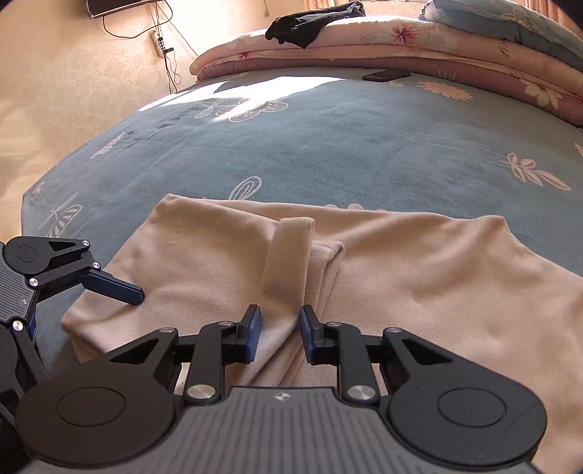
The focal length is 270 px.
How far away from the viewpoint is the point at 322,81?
60.6 cm

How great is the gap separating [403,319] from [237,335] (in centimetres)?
10.8

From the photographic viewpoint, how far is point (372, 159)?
30.4 cm

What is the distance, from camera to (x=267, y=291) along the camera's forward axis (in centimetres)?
15.9

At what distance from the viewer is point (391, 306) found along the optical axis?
0.162m

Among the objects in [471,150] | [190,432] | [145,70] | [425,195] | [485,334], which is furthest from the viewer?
[145,70]

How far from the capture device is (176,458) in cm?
3.5

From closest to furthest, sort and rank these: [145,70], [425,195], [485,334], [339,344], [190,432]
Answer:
[190,432] < [339,344] < [485,334] < [425,195] < [145,70]

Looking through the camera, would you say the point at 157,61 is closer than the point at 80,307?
No

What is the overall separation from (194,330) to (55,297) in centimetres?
23.3

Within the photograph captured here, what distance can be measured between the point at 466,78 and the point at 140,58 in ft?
5.668

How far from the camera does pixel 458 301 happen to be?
15.2cm

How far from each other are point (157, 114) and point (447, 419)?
3.053 feet

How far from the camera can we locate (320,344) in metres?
0.092

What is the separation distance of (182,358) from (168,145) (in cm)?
48.3

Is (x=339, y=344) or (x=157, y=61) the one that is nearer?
(x=339, y=344)

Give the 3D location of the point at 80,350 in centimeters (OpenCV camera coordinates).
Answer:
(-17.5, 8.6, 17.5)

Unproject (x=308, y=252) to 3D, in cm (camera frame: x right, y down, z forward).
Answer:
(1.6, 0.1, 16.4)

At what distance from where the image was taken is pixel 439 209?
228 millimetres

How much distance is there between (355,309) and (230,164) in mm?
259

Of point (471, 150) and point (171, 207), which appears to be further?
point (471, 150)

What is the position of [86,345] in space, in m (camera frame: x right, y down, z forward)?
(-0.161, 0.078, 0.171)

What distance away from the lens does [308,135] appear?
36.6cm
